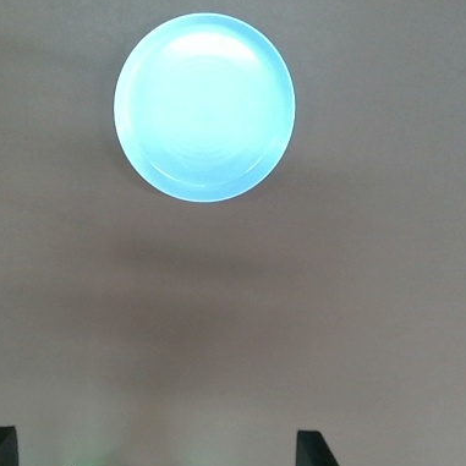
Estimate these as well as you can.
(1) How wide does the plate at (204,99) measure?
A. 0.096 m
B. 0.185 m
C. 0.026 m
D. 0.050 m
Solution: B
